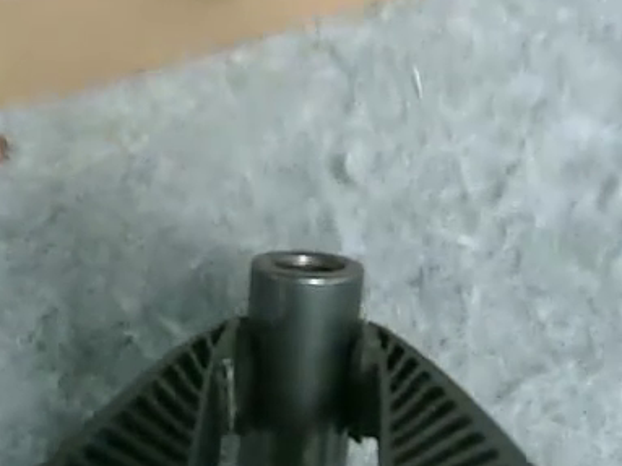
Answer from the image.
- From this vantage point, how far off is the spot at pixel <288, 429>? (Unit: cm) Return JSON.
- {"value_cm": 12.2}
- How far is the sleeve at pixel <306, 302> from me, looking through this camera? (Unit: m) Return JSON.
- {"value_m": 0.118}
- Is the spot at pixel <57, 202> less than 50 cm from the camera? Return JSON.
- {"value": true}
